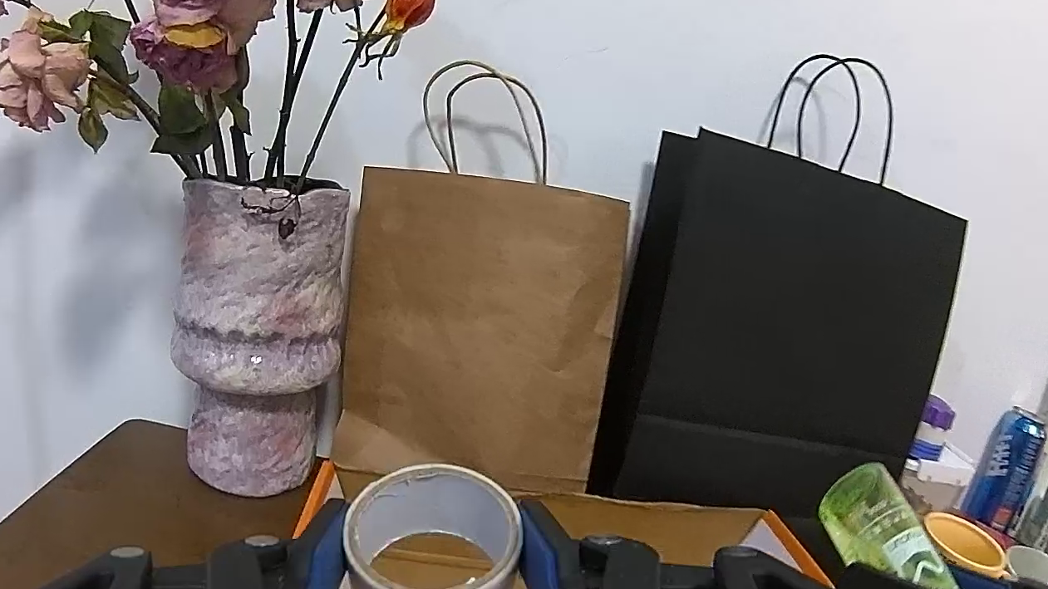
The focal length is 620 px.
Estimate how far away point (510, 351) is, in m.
0.455
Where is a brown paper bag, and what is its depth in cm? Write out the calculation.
Location: (482, 303)
Edge pixels: (350, 287), (614, 318)
Size in the image = √((614 − 350)² + (318 − 287)²) = 266 px
Real size ≈ 20.4 cm
Distance = focal length × real size / size in the image = 620 × 20.4 / 266 = 47.5 cm
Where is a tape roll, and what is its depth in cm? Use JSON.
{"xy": [431, 498], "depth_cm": 15.7}
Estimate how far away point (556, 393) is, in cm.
45.7
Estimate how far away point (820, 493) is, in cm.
41.4
